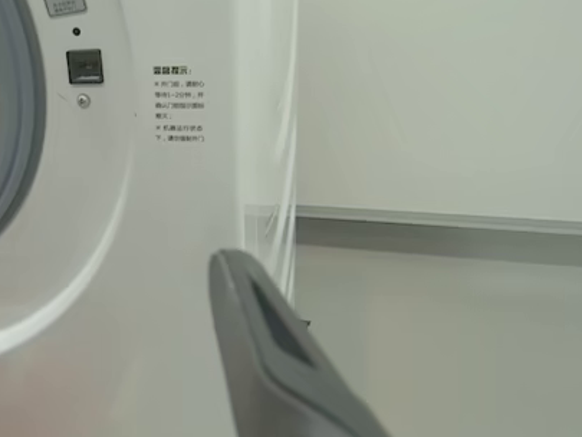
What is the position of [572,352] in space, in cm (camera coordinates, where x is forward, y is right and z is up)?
(93.3, 29.6, -14.9)

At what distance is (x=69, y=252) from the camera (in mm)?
456

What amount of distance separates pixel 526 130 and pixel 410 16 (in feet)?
0.681

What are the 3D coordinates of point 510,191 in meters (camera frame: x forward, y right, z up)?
(1.058, 0.267, 0.035)

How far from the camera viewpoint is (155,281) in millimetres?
444

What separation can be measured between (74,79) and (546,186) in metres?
0.783

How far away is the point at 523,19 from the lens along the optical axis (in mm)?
937

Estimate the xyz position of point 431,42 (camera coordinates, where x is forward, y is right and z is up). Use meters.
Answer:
(0.950, 0.158, 0.212)

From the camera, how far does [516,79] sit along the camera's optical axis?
3.202 feet

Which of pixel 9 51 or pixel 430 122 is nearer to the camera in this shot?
pixel 9 51

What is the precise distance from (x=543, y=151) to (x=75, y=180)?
0.734 meters

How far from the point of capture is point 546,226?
3.558 feet

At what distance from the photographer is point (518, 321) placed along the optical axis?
0.986 meters

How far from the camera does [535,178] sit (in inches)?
41.26

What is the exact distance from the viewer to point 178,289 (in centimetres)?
44.4

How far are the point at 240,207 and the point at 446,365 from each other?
0.547 meters

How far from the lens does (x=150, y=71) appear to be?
0.378 metres

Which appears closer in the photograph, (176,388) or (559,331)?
(176,388)

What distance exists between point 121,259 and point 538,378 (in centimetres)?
59.2

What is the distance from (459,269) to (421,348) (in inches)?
7.86

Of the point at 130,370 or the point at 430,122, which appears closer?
the point at 130,370
